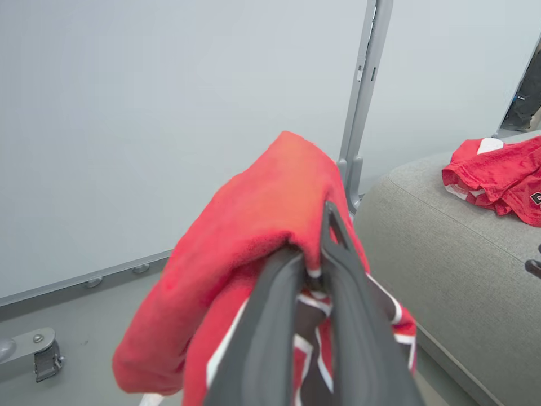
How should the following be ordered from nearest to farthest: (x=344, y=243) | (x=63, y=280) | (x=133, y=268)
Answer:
(x=344, y=243)
(x=63, y=280)
(x=133, y=268)

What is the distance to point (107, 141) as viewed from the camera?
500 millimetres

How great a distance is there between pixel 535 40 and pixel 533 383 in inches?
53.82

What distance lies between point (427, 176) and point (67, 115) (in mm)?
631

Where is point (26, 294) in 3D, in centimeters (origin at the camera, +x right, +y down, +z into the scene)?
(-47.6, 17.8, 57.7)

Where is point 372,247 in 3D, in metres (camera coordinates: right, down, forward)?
(0.212, 0.093, 0.548)

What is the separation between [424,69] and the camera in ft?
2.504

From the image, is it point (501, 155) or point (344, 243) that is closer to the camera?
point (344, 243)

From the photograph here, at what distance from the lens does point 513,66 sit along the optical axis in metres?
0.985

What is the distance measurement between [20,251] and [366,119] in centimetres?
83.4

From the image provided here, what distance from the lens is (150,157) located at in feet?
1.802

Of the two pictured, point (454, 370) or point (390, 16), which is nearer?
point (454, 370)

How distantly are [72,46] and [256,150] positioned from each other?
36.4cm

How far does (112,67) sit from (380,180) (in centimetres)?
51.9

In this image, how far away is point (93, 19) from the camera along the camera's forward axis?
1.321 ft

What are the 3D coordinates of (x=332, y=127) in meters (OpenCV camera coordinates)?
(0.170, -0.206, 0.723)

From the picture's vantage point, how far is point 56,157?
1.567ft

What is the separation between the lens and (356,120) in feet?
2.476

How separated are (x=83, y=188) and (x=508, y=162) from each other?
73.4 centimetres

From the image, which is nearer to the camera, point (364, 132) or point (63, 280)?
point (63, 280)

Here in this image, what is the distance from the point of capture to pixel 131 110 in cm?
49.1

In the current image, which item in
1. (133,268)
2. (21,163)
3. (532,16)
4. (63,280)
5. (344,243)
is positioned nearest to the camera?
(344,243)

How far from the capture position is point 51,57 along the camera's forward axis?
1.329 feet
